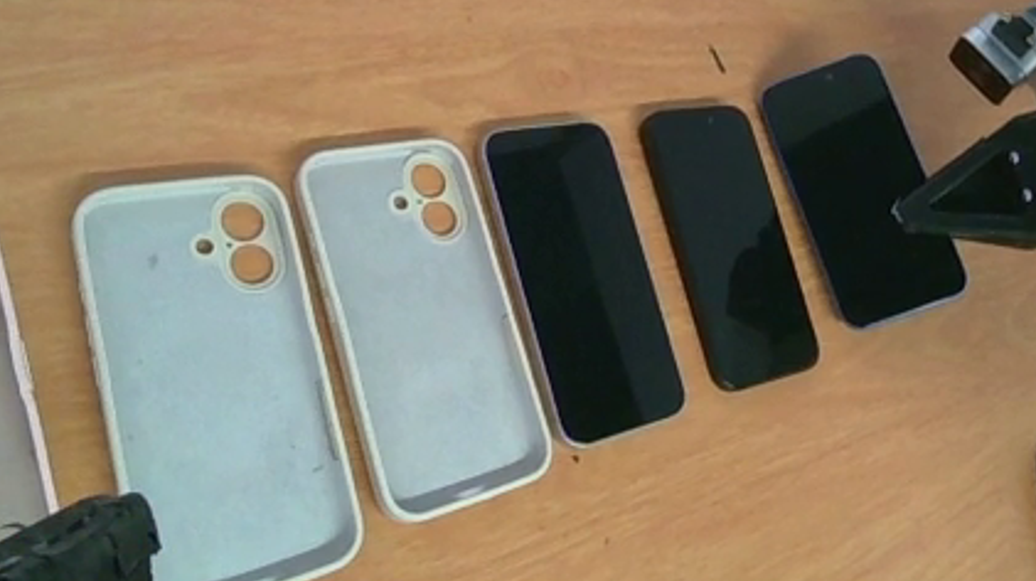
Question: Distance of the dark phone at x=606, y=358 from the lens? Tell me briefly.
Answer: 43.3 cm from the camera.

Question: Please tell me how long the dark phone at x=606, y=358 is. Tell me briefly.
Answer: It's 14.4 cm long.

